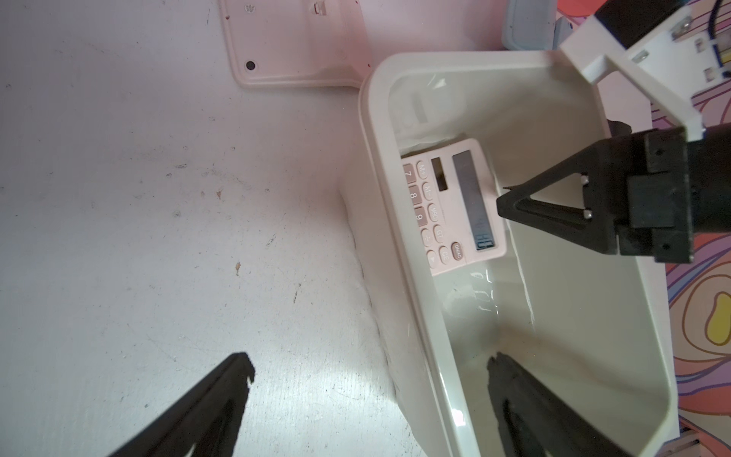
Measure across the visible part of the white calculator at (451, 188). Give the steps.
Actual size ≈ 11.1 cm
Opposite edges: (440, 148), (473, 262)
Size in pixels = √((473 − 440)² + (262 − 148)²) = 119 px
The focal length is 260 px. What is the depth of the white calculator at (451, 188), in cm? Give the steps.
Distance = focal length × actual size / size in pixels = 260 × 11.1 / 119 = 24.3 cm
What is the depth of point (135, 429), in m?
0.19
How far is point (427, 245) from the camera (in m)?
0.24
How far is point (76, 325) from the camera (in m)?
0.18
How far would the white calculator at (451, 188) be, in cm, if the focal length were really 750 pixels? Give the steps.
Distance = focal length × actual size / size in pixels = 750 × 11.1 / 119 = 70.0 cm
